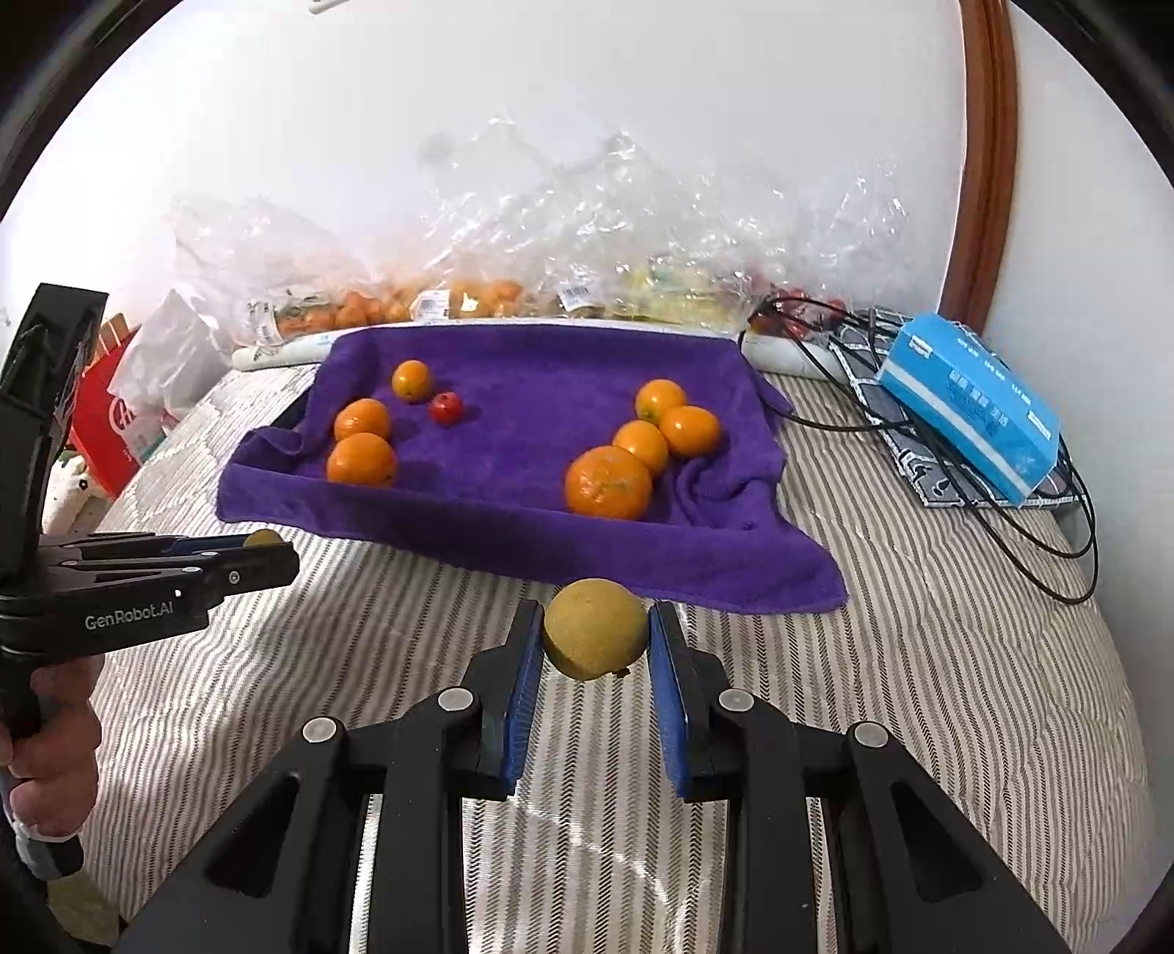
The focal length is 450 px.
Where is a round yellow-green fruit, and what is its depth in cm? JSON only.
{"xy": [596, 627], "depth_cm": 10.6}
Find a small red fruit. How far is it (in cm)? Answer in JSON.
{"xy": [446, 409], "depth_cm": 29.5}
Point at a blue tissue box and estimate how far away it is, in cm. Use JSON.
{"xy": [939, 369], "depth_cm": 24.4}
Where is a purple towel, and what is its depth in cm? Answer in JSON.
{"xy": [470, 525], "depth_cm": 20.4}
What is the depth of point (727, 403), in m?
0.282
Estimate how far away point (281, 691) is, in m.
0.165
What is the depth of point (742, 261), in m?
0.349
